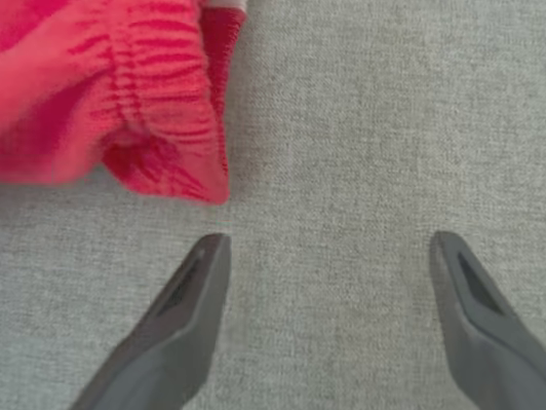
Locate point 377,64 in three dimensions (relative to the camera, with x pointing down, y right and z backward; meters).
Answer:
(-0.044, 0.032, -0.152)

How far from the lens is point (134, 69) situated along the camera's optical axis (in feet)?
0.346

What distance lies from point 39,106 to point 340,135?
77mm

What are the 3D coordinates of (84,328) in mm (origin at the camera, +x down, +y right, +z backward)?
(33, -51, -146)

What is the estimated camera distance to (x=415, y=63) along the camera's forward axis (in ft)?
0.495

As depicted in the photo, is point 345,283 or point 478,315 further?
point 345,283

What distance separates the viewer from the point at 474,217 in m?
0.136

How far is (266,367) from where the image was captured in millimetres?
137

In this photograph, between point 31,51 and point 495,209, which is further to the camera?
point 495,209

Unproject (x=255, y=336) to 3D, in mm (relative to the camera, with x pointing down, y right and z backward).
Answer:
(35, -5, -139)

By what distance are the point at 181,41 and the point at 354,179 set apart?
63 millimetres

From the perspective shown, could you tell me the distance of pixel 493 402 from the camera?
0.070m

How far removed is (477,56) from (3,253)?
0.496 ft

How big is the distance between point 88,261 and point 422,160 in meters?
0.098

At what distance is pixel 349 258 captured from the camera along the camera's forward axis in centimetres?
13.9

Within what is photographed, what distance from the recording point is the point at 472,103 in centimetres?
14.4

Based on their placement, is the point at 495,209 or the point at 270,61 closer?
the point at 495,209

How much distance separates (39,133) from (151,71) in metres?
0.033

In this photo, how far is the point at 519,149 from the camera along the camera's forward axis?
0.455ft

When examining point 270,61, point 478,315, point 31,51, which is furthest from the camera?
point 270,61

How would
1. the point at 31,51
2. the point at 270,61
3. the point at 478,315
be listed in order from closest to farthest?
1. the point at 478,315
2. the point at 31,51
3. the point at 270,61

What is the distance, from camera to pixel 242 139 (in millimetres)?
151

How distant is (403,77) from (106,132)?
86mm
